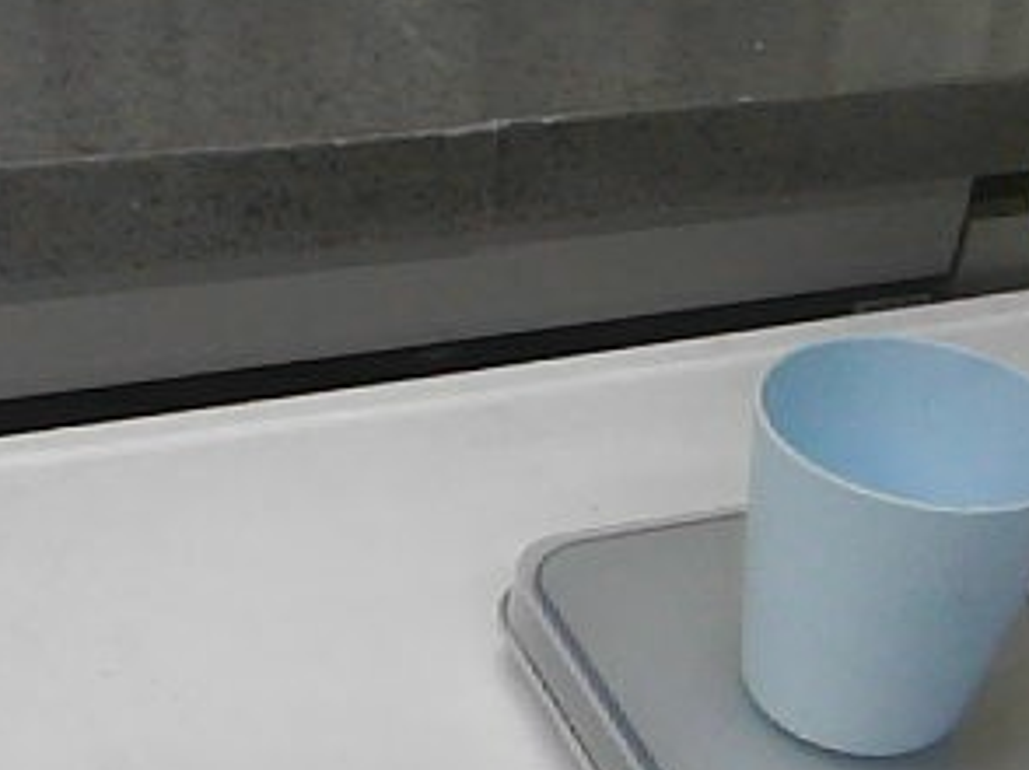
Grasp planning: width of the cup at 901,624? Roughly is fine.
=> My estimate is 3 inches.
